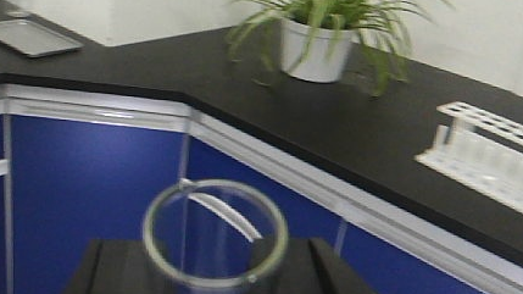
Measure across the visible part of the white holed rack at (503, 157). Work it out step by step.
Real size ≈ 13.1 cm
Endpoints: (487, 195), (518, 123)
Size in the image = √((518 - 487)² + (195 - 123)²) = 78 px
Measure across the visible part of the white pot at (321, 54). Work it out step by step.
Real size ≈ 14.9 cm
Endpoints: (282, 47), (347, 59)
Size in the image = √((347 - 282)² + (59 - 47)²) = 66 px
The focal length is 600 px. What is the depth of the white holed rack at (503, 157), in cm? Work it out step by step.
Distance = focal length × real size / size in the image = 600 × 13.1 / 78 = 100.8 cm
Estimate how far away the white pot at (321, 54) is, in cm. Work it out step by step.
Distance = focal length × real size / size in the image = 600 × 14.9 / 66 = 135.5 cm
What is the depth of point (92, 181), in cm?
134.5
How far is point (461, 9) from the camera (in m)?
1.543
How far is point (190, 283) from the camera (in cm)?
8.4
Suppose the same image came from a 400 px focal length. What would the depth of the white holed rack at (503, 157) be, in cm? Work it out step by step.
Distance = focal length × real size / size in the image = 400 × 13.1 / 78 = 67.2 cm
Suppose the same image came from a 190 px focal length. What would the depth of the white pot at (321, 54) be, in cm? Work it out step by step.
Distance = focal length × real size / size in the image = 190 × 14.9 / 66 = 42.9 cm
